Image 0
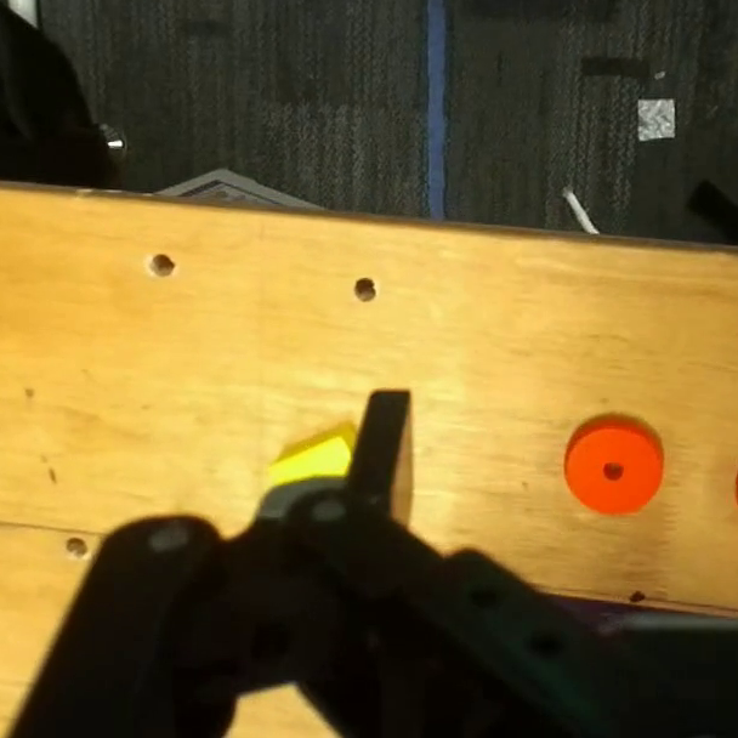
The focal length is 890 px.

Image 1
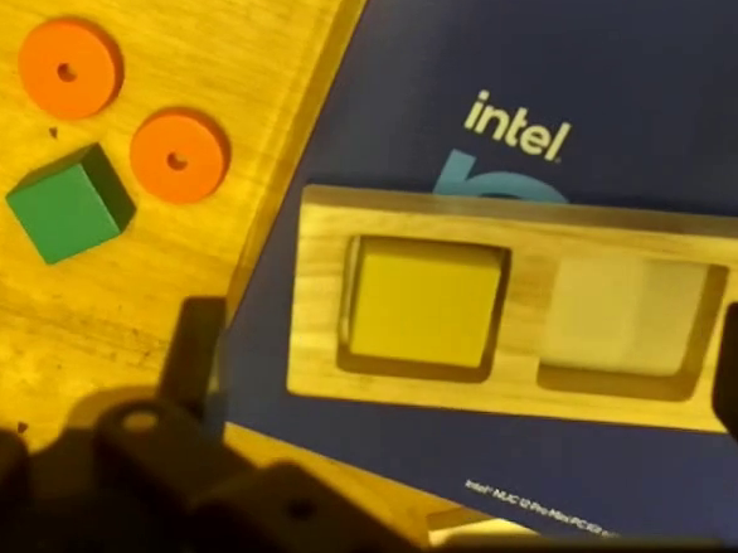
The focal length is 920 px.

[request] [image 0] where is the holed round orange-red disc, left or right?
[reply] right
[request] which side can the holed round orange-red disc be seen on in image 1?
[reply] left
